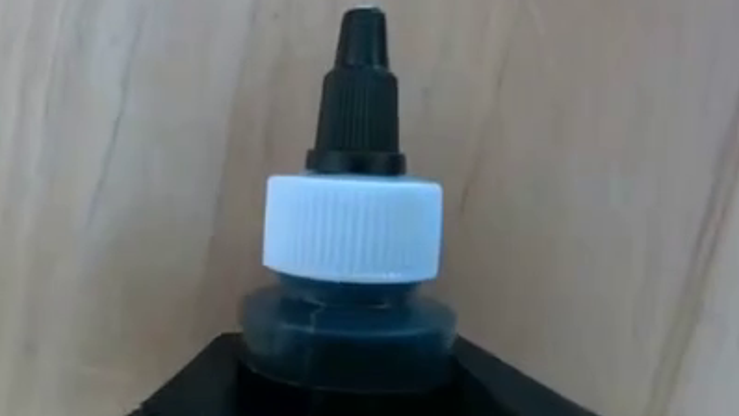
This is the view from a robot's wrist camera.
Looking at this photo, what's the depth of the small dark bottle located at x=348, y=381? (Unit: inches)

roughly 3.1 in

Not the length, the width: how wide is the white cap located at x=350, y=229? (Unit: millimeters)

roughly 14 mm

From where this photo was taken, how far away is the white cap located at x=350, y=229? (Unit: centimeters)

roughly 7.7 cm

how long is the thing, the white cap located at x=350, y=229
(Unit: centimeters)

roughly 2.4 cm

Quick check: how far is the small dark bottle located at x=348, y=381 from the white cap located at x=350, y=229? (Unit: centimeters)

roughly 2.0 cm

